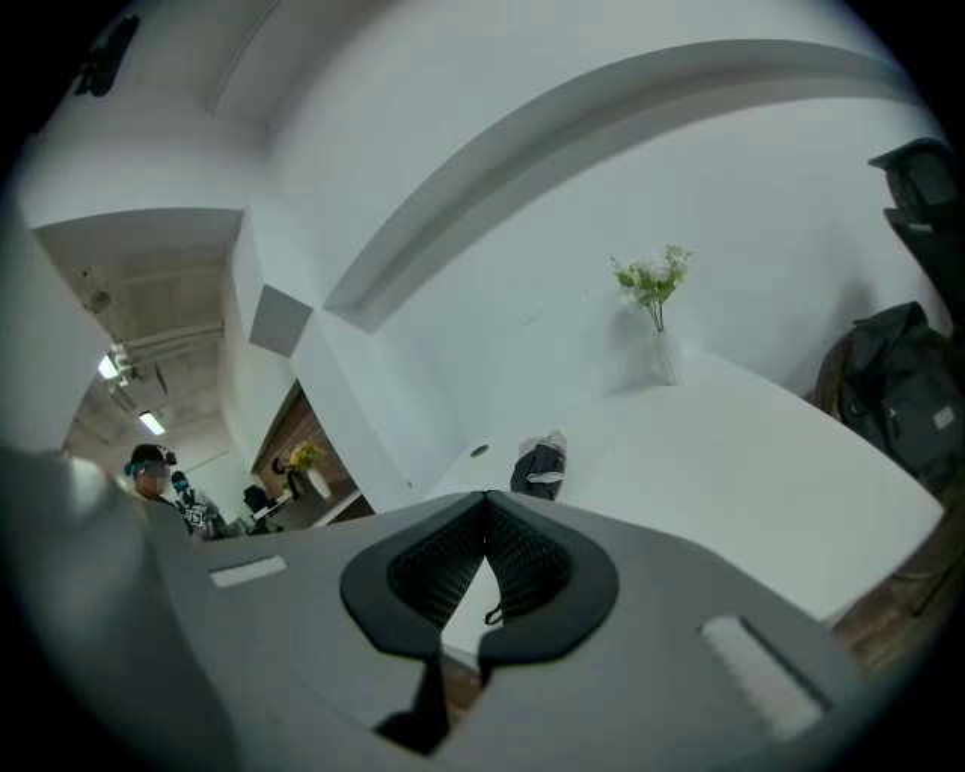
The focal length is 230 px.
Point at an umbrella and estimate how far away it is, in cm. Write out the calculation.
Pixel: (539, 463)
Edges: (519, 458), (565, 468)
Size in pixels = √((565 - 519)² + (468 - 458)²) = 47 px
Physical size ≈ 7.9 cm
Distance from the camera = focal length · physical size / size in pixels = 230 · 7.9 / 47 = 38.7 cm
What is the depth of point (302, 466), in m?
1.047
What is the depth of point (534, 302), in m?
0.590
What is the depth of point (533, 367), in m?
0.649
